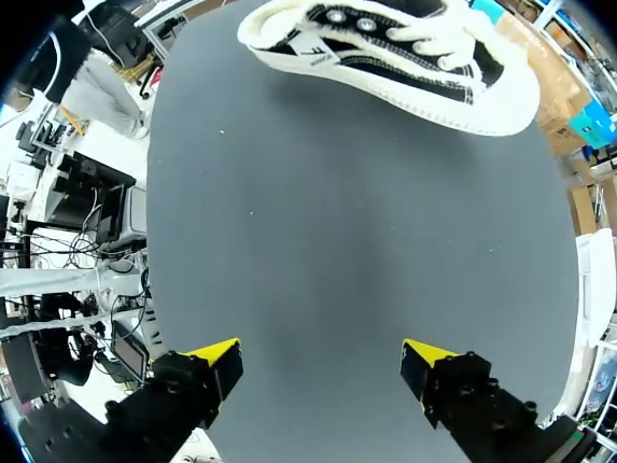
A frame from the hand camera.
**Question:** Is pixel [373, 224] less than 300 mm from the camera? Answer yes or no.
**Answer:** Yes.

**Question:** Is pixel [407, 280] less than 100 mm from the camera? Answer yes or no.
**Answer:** No.

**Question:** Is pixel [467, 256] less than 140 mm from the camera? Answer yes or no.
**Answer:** No.

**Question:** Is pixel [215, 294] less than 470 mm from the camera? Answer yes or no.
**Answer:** Yes.

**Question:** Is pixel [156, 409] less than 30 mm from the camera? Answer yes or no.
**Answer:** No.

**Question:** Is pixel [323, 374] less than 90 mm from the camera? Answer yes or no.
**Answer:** No.

